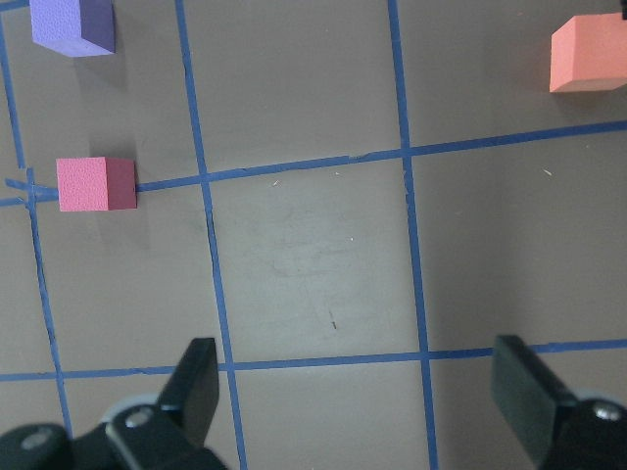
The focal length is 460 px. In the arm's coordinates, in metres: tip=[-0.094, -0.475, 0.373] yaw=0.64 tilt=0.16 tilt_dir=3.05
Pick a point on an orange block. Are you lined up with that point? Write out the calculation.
Orange block: at (589, 46)
Going straight down, the gripper lands at: (378, 234)
Gap right in the image ~ 0.195 m
Gap up in the image ~ 0.179 m
Image right, in the arm's axes = (cos(yaw), sin(yaw)) = (cos(0.64), sin(0.64)) = (0.802, 0.597)
Image up, in the arm's axes = (-sin(yaw), cos(yaw)) = (-0.597, 0.802)
Move = gap right * image right + gap up * image up = 0.195 * (0.802, 0.597) + 0.179 * (-0.597, 0.802) = (0.050, 0.260) m
Target = tip + move = (-0.094, -0.475) + (0.050, 0.260) = (-0.044, -0.215) m
Length of the move = sqrt(0.050**2 + 0.260**2) = 0.265 m
Lined up (within 0.02 m)? 0.265 >= 0.02, so no
